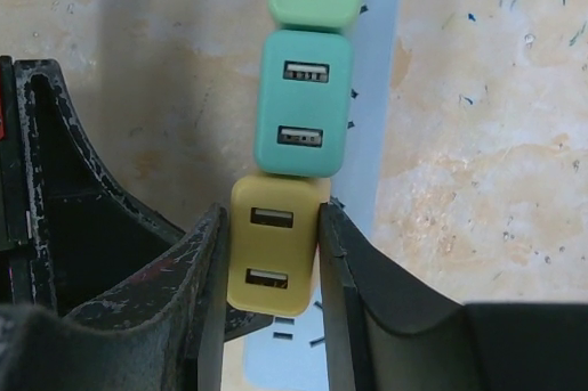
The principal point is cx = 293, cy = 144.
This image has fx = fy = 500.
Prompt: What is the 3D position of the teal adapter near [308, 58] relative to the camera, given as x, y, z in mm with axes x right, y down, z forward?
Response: (4, -23, 134)

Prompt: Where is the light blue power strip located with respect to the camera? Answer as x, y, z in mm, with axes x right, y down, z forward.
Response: (-4, 86, 194)

